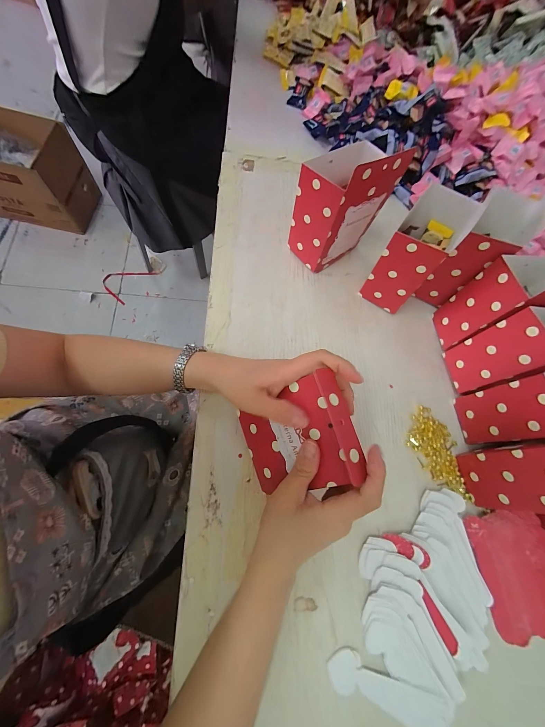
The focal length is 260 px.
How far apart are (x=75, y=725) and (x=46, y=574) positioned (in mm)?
792

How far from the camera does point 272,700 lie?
0.843 feet

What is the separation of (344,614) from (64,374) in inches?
15.88

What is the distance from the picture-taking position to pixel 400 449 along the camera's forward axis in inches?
13.40

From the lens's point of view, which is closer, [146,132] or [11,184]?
[146,132]

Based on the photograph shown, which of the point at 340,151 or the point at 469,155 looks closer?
the point at 340,151

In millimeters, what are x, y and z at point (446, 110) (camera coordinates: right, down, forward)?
(286, -415, 429)

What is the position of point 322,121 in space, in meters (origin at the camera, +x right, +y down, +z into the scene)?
(0.091, -0.441, 0.477)

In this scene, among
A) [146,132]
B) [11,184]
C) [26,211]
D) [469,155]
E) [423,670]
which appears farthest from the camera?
[26,211]

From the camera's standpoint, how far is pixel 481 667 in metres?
0.280

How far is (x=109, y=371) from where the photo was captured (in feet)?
0.964

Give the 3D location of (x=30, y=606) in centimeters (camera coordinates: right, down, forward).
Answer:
(-18.6, 18.6, 20.0)

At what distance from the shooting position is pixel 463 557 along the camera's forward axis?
305 millimetres

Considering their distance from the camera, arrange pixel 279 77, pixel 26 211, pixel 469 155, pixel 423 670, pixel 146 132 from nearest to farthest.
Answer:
pixel 423 670
pixel 469 155
pixel 279 77
pixel 146 132
pixel 26 211

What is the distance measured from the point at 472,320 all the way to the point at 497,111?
0.387 meters

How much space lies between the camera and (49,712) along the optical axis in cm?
62.1

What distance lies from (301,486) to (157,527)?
26.5 centimetres

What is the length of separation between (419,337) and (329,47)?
0.593 metres

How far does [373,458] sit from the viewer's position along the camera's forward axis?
0.680 feet

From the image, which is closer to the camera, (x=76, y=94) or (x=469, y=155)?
(x=469, y=155)

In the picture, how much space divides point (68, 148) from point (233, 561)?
1.447 m

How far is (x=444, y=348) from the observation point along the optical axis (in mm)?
382

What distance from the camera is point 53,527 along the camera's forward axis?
24.2 centimetres
